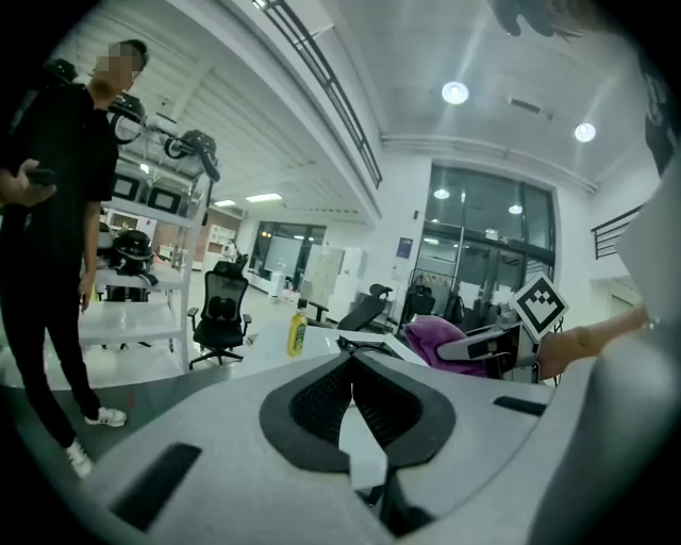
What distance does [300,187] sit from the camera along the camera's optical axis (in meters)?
3.161

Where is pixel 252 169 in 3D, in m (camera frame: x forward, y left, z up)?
(2.589, 1.856, 2.044)

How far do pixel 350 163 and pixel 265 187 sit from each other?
2272 mm

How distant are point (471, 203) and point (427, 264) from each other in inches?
76.96

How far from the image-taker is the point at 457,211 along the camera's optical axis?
129.37 inches

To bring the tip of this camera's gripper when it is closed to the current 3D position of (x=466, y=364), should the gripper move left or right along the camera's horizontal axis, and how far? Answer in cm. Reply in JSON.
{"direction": "right", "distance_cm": 16.7}

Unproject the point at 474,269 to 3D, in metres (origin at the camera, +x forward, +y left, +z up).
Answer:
(3.044, -2.820, 0.078)

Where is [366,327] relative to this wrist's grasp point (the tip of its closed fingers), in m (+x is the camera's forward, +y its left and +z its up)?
(3.283, -0.418, -1.124)

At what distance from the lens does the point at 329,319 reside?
3522 millimetres

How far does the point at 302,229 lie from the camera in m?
4.892

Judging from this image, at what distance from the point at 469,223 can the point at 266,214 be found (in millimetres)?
6050

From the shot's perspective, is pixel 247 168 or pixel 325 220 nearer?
pixel 247 168

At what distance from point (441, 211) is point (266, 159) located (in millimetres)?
3837

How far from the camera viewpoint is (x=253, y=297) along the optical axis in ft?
13.512

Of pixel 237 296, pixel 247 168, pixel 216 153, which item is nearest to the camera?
pixel 237 296

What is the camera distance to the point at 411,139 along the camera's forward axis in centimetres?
321.4

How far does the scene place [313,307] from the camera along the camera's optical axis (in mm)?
3665

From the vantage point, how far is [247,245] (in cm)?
497.1

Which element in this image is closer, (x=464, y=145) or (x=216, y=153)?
(x=216, y=153)

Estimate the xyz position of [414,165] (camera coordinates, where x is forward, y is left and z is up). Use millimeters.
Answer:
(3535, -1741, 2791)

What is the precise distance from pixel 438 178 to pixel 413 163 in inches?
30.27

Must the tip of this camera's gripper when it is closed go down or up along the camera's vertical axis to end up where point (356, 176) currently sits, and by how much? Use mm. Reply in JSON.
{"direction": "up", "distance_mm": 1595}

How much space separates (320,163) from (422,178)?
2.909 metres

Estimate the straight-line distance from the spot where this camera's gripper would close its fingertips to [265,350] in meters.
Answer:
0.520

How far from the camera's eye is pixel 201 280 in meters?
3.727

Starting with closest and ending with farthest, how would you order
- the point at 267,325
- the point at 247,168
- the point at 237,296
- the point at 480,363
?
the point at 480,363
the point at 267,325
the point at 237,296
the point at 247,168

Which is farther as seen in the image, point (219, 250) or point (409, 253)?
point (219, 250)
